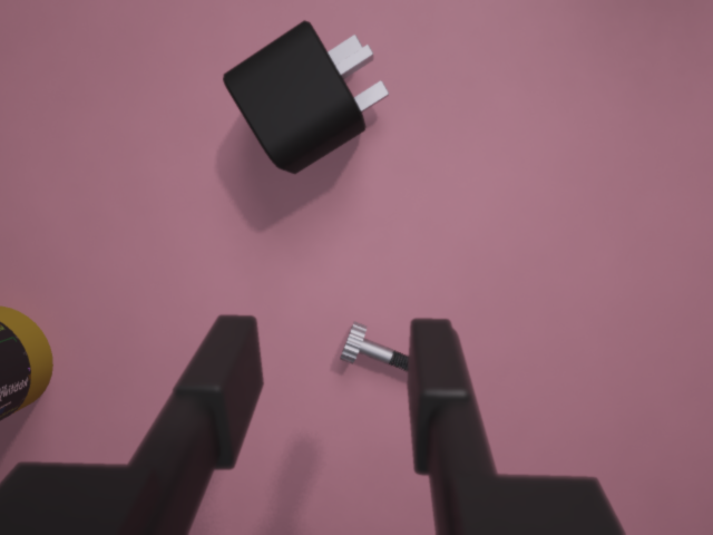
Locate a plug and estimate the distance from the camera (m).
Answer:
(302, 96), 0.172 m

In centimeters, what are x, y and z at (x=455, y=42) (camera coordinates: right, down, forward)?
(4.5, -10.2, 20.8)

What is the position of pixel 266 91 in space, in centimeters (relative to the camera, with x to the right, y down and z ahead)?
(-3.3, -6.5, 17.3)

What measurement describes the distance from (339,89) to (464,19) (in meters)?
0.080

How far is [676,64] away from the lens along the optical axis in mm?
203

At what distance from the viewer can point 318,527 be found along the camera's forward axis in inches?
9.57

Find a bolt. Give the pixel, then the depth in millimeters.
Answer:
(371, 349), 215 millimeters

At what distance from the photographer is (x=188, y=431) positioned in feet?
0.258

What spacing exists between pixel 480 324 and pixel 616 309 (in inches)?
2.55

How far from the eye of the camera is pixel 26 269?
0.235m

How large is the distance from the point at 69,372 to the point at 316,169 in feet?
0.542

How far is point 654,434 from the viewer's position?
225 millimetres

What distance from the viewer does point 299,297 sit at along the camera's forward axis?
228 millimetres

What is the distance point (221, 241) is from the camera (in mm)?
227

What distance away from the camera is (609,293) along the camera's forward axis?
0.715 ft

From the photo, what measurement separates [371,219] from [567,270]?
96mm

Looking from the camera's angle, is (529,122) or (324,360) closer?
(529,122)

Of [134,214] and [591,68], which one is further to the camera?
[134,214]
